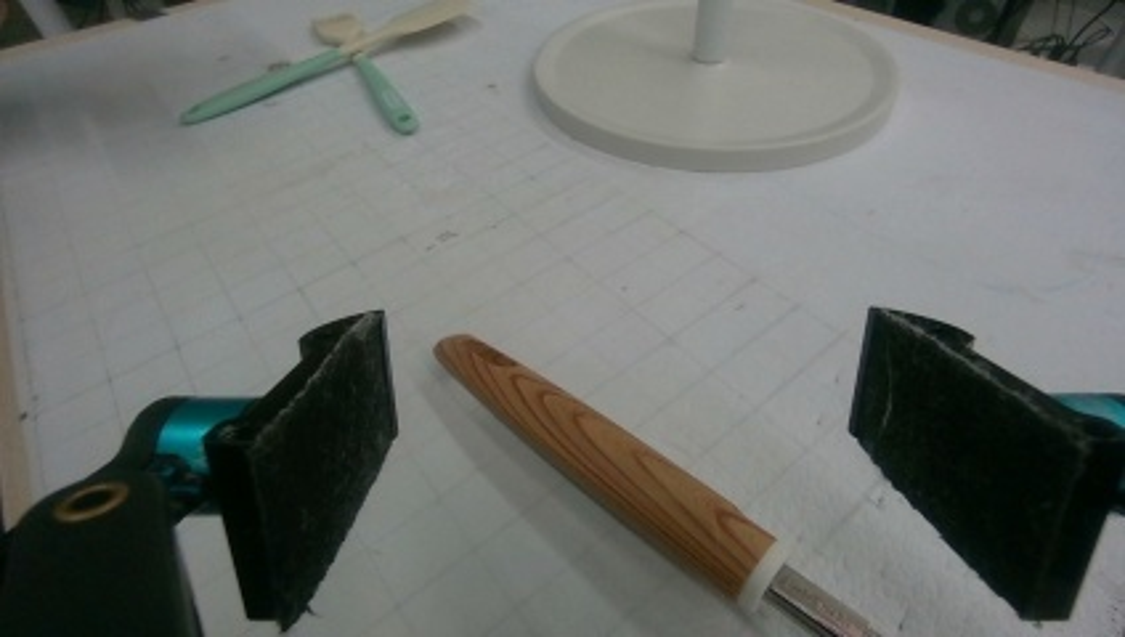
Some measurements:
Q1. Moving the wooden handle located at (677,513) only sideways to close the gap with the mint-green handle located at (256,88), does it go left or right?
A1. left

Q2. If you stuck a marker halfway between the wooden handle located at (677,513) and the mint-green handle located at (256,88), which side of the marker would the wooden handle located at (677,513) be on, right or left?
A2. right

Q3. In standard image coordinates, where y grows downward, which of the wooden handle located at (677,513) or the mint-green handle located at (256,88) has the larger y value?
A3. the wooden handle

